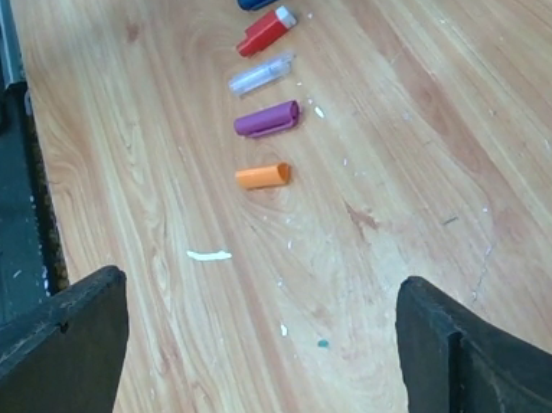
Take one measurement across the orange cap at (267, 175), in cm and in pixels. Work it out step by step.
Actual size ≈ 3.3 cm
Edge pixels: (236, 180), (290, 172)
Size in the image = sqrt((290 - 236)^2 + (180 - 172)^2) = 55 px
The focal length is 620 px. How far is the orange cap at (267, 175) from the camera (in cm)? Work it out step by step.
Distance = focal length * actual size / size in the image = 620 * 3.3 / 55 = 37.2 cm
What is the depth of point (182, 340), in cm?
36.1
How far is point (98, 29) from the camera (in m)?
0.504
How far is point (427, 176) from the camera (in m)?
0.311
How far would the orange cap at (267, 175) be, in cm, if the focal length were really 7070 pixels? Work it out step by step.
Distance = focal length * actual size / size in the image = 7070 * 3.3 / 55 = 424.2 cm
